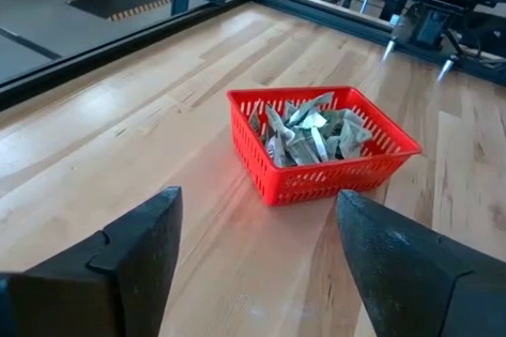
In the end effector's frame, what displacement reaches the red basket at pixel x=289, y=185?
3.5 centimeters to the right, 6.9 centimeters down, 15.8 centimeters forward
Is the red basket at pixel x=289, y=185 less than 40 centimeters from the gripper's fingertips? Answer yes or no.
Yes
